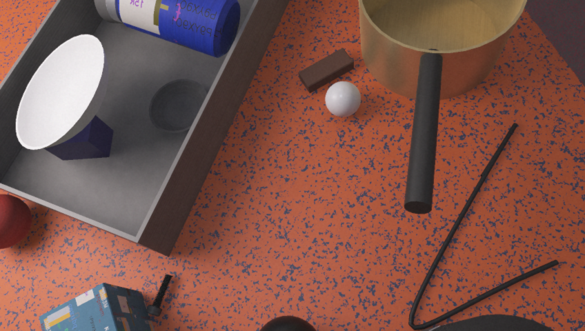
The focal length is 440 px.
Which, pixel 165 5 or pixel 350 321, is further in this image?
pixel 165 5

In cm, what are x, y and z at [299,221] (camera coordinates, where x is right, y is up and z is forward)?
(0.7, -6.1, 48.5)

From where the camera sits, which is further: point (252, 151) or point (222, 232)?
point (252, 151)

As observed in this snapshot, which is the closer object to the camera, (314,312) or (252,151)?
(314,312)

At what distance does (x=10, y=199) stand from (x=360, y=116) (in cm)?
41.3

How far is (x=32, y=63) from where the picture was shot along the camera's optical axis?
0.552 metres

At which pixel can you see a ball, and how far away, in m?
[343,98], 0.490 m

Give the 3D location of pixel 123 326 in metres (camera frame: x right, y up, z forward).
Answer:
(-0.156, -0.148, 0.404)

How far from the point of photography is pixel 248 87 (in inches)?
22.05

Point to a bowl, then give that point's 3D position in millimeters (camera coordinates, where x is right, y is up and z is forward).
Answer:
[176, 105], at (-146, 76, 558)

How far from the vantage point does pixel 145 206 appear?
0.516 m

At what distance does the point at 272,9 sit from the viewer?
1.838ft

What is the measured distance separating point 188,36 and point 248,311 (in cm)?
30.6

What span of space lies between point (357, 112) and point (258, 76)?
0.448ft

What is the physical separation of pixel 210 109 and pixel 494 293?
13.54 inches

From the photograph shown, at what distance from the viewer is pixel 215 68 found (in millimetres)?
576

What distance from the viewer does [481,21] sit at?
541 millimetres

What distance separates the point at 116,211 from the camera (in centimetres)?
51.9

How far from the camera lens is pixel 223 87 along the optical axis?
495 millimetres
